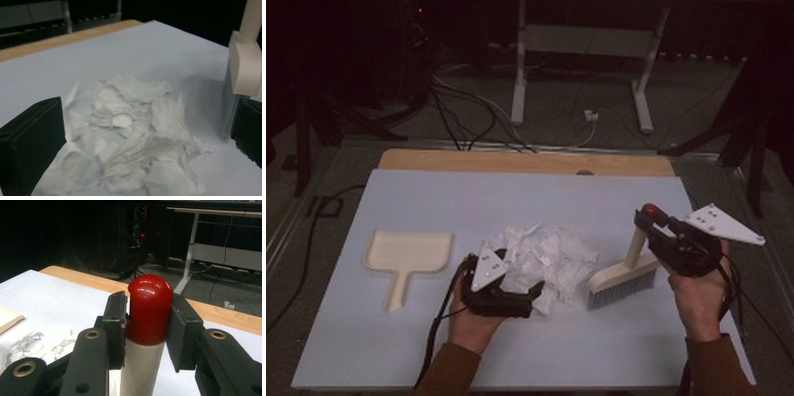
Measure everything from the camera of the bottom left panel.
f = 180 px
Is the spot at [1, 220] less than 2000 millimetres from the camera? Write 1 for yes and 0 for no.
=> 1
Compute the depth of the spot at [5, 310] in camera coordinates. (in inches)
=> 18 inches
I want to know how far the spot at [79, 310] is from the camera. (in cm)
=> 45 centimetres
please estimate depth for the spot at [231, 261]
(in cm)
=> 156 centimetres
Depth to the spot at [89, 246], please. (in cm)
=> 161 centimetres
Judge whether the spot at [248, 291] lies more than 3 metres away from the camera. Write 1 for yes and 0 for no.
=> 0
